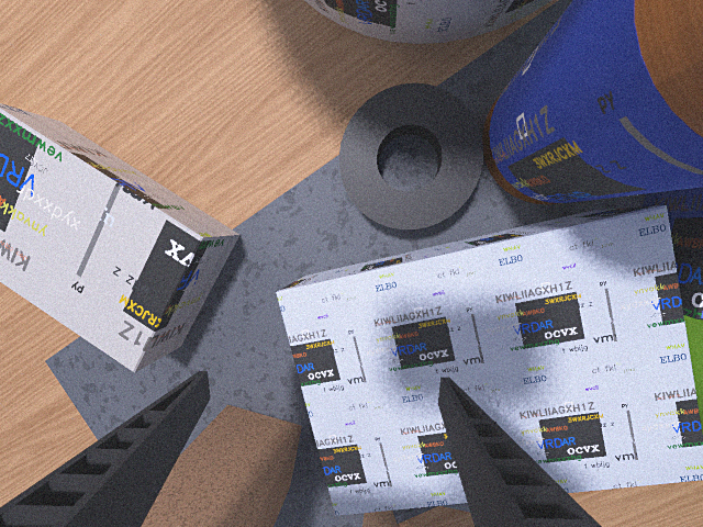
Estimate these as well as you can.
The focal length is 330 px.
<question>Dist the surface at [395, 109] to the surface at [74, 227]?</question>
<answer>17.5 centimeters</answer>
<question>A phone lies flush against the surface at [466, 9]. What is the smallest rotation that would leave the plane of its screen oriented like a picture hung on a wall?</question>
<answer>6 degrees</answer>
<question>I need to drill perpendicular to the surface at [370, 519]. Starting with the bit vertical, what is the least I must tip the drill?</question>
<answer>90 degrees</answer>
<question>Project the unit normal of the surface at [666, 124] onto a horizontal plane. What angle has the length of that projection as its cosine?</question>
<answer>0 degrees</answer>
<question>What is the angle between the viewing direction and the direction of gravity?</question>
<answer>11 degrees</answer>
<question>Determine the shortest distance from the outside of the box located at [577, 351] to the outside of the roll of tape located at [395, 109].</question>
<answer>1.2 centimeters</answer>
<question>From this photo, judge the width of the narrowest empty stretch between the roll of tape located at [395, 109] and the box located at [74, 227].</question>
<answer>7.1 centimeters</answer>
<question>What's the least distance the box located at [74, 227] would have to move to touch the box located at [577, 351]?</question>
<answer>4.7 centimeters</answer>
